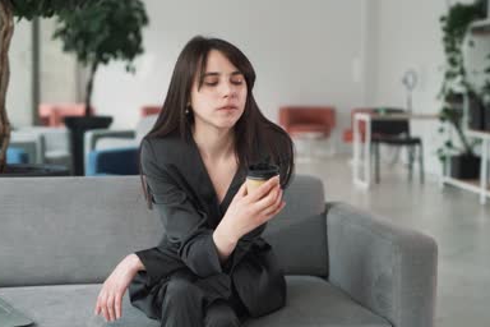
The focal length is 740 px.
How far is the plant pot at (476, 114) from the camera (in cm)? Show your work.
Edges: (476, 98), (475, 129)
True size ≈ 31.4 cm
Size in pixels = √((476 - 475)² + (129 - 98)²) = 31 px
Distance = focal length · true size / size in pixels = 740 · 31.4 / 31 = 749.5 cm
